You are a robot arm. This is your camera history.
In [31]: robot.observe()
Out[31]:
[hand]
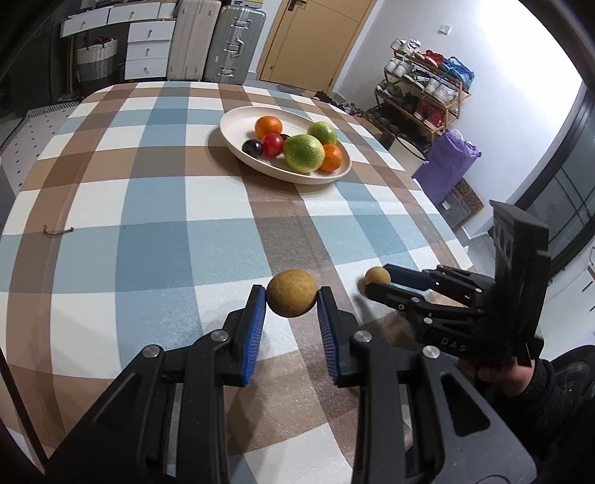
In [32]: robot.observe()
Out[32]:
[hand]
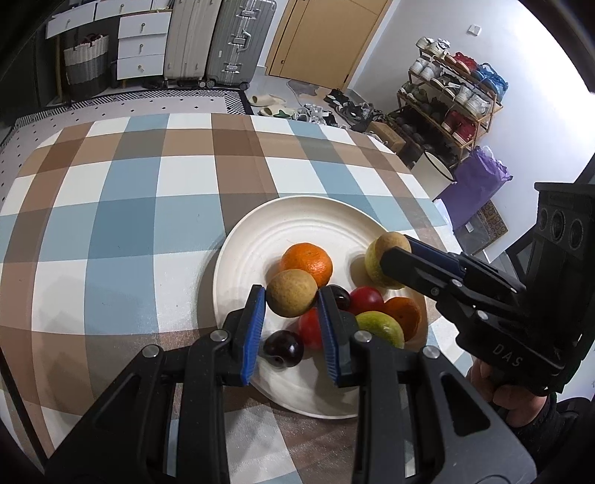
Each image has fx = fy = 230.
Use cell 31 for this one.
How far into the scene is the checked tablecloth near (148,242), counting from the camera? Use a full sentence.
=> The camera depth at the checked tablecloth near (148,242) is 16.5 centimeters.
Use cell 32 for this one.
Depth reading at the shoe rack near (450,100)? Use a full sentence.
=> The z-distance from the camera to the shoe rack near (450,100) is 97.3 centimeters.
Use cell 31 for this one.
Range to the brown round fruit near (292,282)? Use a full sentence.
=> As far as I can tell, the brown round fruit near (292,282) is 11.7 centimeters from the camera.
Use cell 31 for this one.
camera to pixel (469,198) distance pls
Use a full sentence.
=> From the lens, pixel (469,198) is about 118.8 centimeters away.
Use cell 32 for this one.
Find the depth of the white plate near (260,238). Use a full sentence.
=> From where the picture was taken, the white plate near (260,238) is about 19.1 centimeters away.
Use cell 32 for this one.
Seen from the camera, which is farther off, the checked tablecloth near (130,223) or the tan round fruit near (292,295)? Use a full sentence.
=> As for the checked tablecloth near (130,223) and the tan round fruit near (292,295), the farther away is the checked tablecloth.
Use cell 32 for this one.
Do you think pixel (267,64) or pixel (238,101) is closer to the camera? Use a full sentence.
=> Of pixel (267,64) and pixel (238,101), the one in front from the camera's view is pixel (238,101).
